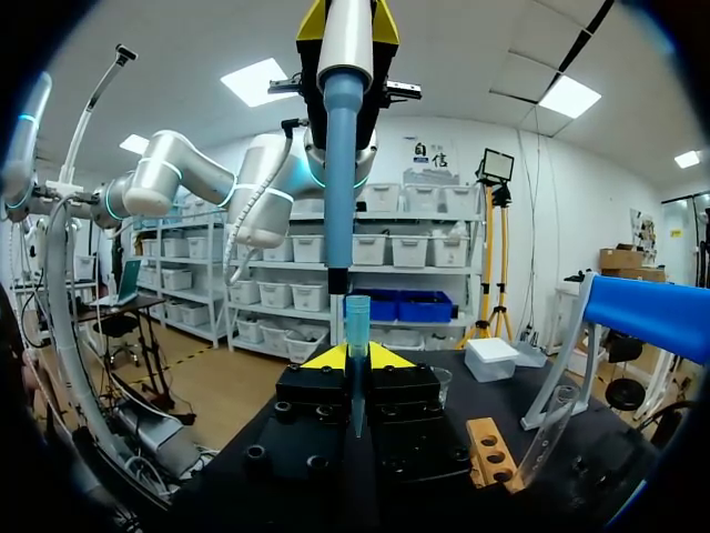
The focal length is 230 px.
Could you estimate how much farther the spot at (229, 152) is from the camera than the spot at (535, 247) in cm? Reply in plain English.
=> The camera's distance to the spot at (229, 152) is greater than its distance to the spot at (535, 247) by 61 centimeters.
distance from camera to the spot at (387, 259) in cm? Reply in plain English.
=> The distance from the camera to the spot at (387, 259) is 188 centimeters.
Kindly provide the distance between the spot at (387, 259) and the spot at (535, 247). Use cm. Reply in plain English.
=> The 3D distance between the spot at (387, 259) and the spot at (535, 247) comes to 174 centimeters.
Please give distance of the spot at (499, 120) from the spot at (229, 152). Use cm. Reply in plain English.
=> As the crow flies, the spot at (499, 120) to the spot at (229, 152) is 354 centimeters.
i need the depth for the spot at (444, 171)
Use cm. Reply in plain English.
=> The scene depth at the spot at (444, 171) is 222 centimeters.
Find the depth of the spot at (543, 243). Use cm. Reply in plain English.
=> The distance from the camera to the spot at (543, 243) is 204 centimeters.
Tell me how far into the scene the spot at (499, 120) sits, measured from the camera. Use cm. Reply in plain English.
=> The spot at (499, 120) appears at a camera distance of 202 centimeters.
